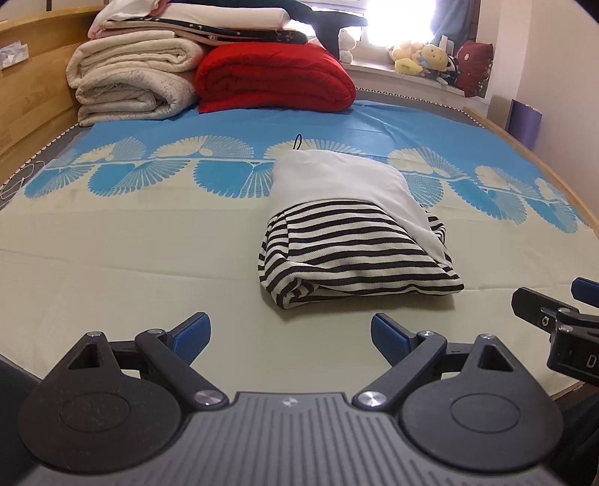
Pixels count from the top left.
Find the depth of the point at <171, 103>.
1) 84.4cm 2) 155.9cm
1
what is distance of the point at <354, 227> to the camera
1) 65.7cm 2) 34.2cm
2
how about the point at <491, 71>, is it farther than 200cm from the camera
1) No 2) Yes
1
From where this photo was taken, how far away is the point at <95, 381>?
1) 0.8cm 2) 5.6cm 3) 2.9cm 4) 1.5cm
2
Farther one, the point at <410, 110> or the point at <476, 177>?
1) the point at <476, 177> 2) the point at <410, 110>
2
